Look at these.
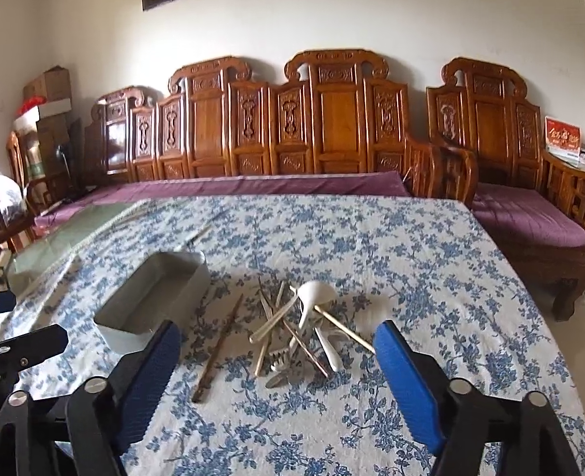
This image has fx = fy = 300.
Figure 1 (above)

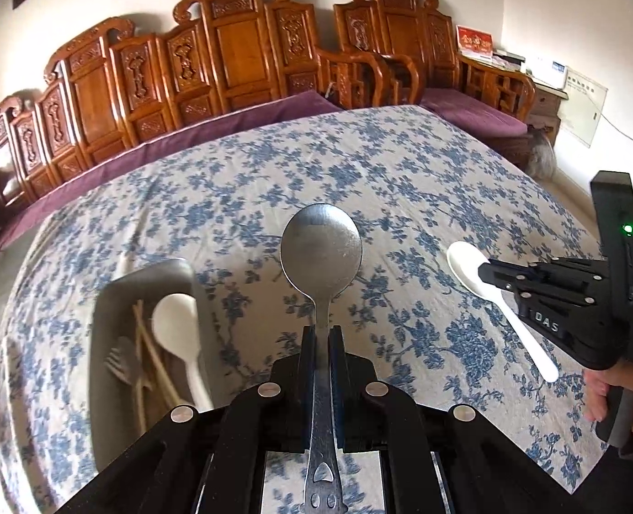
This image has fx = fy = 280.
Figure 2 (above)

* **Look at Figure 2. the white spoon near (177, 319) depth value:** 9.3 inches
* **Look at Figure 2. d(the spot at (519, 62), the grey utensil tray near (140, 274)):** 80.5 inches
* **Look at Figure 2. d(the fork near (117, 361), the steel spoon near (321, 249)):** 9.1 inches
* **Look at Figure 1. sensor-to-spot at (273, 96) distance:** 55.3 inches
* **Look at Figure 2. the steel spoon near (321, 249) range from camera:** 5.8 inches
